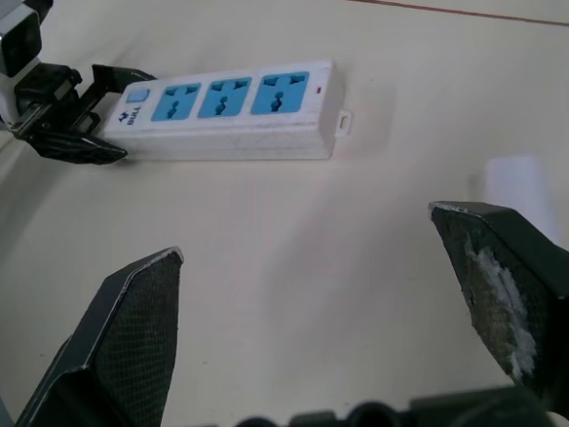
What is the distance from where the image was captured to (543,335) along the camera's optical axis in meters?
0.06

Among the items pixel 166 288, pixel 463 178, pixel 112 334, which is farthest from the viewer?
pixel 463 178

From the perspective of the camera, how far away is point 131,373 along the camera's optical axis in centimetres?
6.7

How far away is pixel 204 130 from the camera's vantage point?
0.25 metres

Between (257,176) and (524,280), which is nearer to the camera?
(524,280)

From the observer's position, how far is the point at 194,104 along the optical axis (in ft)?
0.85

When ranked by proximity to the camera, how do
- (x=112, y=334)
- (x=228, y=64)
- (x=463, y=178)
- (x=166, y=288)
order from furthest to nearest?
(x=228, y=64) → (x=463, y=178) → (x=166, y=288) → (x=112, y=334)

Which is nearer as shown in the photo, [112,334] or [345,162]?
[112,334]

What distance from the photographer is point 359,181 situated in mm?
219

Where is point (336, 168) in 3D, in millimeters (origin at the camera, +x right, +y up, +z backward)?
(30, 27, -228)

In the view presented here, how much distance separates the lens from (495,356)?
0.263 feet

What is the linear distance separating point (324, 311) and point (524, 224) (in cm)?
12.9

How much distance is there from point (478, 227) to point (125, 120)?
10.46 inches

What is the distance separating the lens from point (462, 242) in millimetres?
86

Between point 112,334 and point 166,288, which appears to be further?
point 166,288

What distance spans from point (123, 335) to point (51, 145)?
0.894 ft

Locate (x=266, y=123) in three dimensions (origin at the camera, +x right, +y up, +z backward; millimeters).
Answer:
(-11, 53, -228)

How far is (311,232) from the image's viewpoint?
0.21 metres

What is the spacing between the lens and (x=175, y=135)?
0.840 ft

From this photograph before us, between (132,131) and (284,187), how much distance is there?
4.79 inches

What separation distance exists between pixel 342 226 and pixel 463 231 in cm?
12.4

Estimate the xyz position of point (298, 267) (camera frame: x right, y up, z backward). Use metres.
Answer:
(0.008, -0.029, -0.207)

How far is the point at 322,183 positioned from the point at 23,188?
273 millimetres
